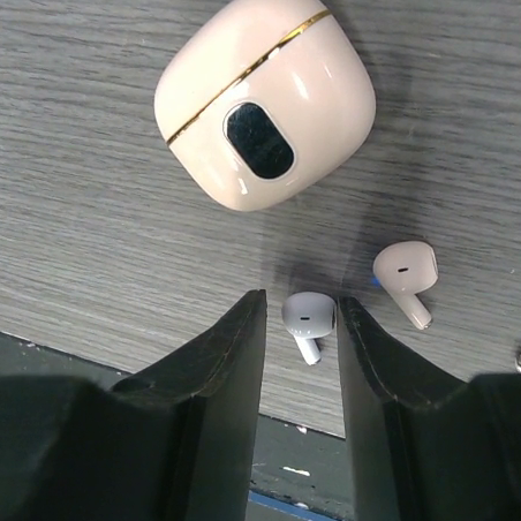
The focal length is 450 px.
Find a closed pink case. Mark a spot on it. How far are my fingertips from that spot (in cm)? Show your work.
Where the fingertips would meet: pixel (299, 309), depth ≈ 14.9 cm
Closed pink case: pixel (266, 95), depth ≈ 9.8 cm
Forward = object depth - fingertip depth = 9.8 - 14.9 = -5.1 cm
Right of the fingertips ≈ -0.6 cm
Down from the fingertips ≈ -5.3 cm
Distance = √(forward² + right² + down²) = √((-5.1)² + (-0.6)² + (-5.3)²) = 7.4 cm
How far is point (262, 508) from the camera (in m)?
0.223
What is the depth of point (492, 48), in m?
0.102
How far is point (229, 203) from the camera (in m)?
0.119
